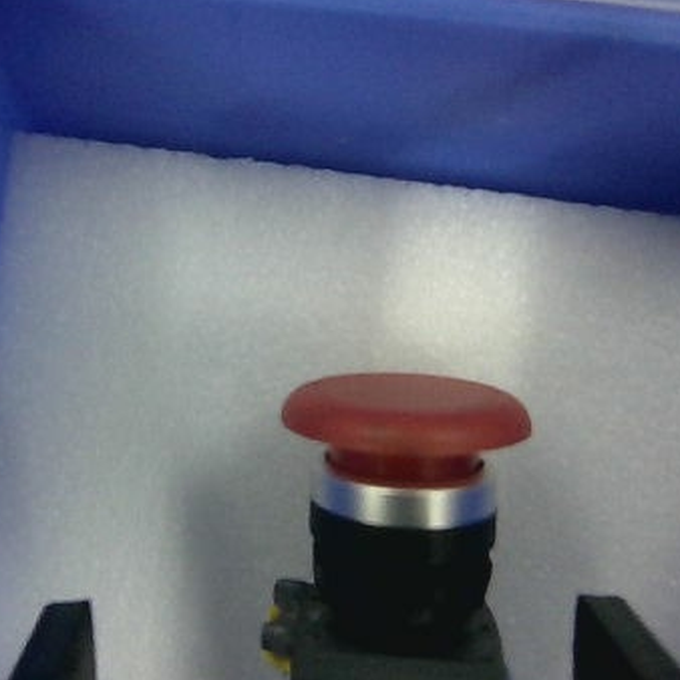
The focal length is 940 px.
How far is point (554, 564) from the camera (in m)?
0.167
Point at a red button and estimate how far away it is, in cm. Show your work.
Position in the image: (393, 429)
Edge pixels: (284, 424), (527, 436)
Apparent size = sqrt((527 - 284)^2 + (436 - 424)^2) = 243 px
Actual size ≈ 4.0 cm
Distance from the camera = focal length * actual size / apparent size = 940 * 4.0 / 243 = 15.5 cm
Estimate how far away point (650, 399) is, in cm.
16.5
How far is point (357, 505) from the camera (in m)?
0.139
